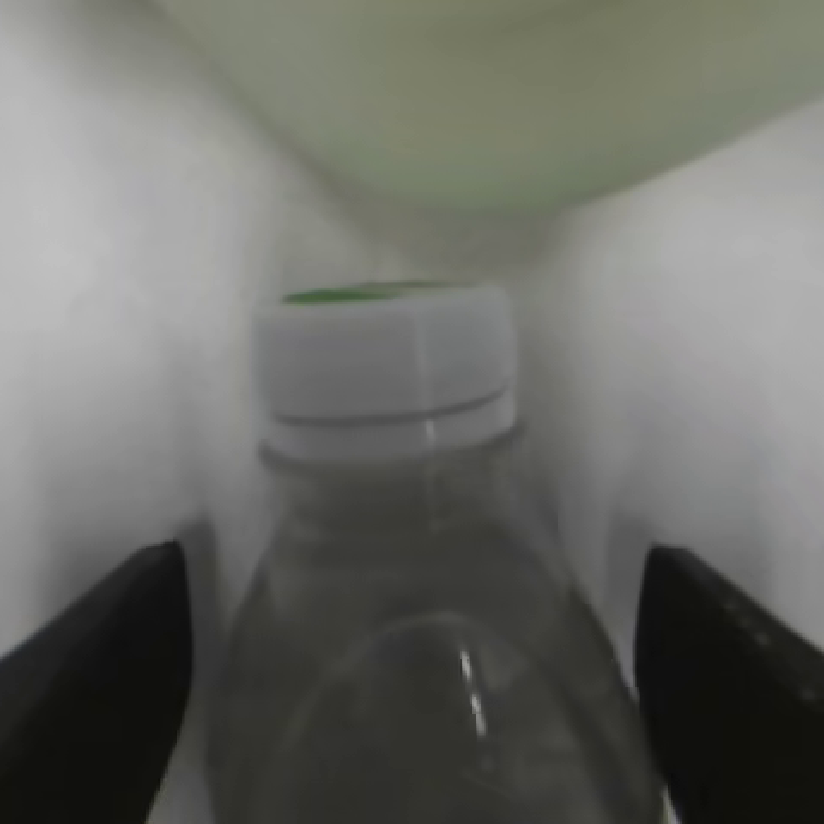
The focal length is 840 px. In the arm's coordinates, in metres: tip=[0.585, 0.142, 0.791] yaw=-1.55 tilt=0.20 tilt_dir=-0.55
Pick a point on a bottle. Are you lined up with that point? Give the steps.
Bottle: at (459, 103)
Where the gripper would land: (397, 576)
Offset right in the image ≈ 0.010 m
Offset up in the image ≈ 0.074 m
Image right, in the arm's axes = (cos(yaw), sin(yaw)) = (cos(-1.55), sin(-1.55)) = (0.021, -1.000)
Image up, in the arm's axes = (-sin(yaw), cos(yaw)) = (1.000, 0.021)
Move = offset right × image right + offset up × image up = 0.010 × (0.021, -1.000) + 0.074 × (1.000, 0.021) = (0.074, -0.008) m
Goal = tip + move = (0.585, 0.142) + (0.074, -0.008) = (0.659, 0.134) m
Length of the move = √(0.074² + (-0.008)²) = 0.074 m
Lined up (within 0.02 m)? 0.074 ≥ 0.02, so no
